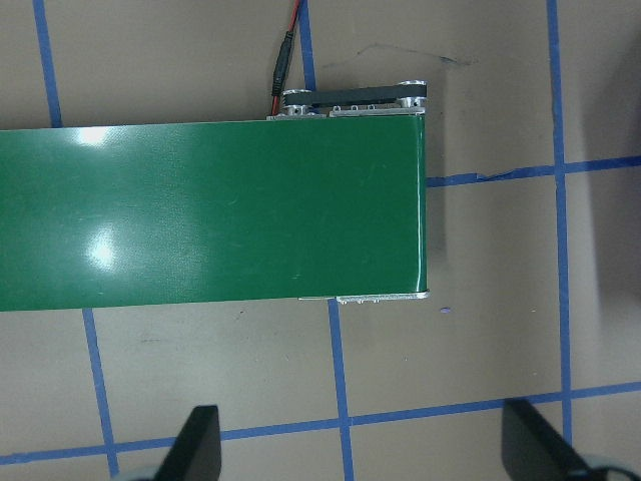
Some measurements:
Point (95, 246) appears at a camera distance of 38.0 centimeters.
The depth at point (151, 112) is 43.9 centimeters.
The camera sees point (563, 61) at a depth of 45.0 centimeters.
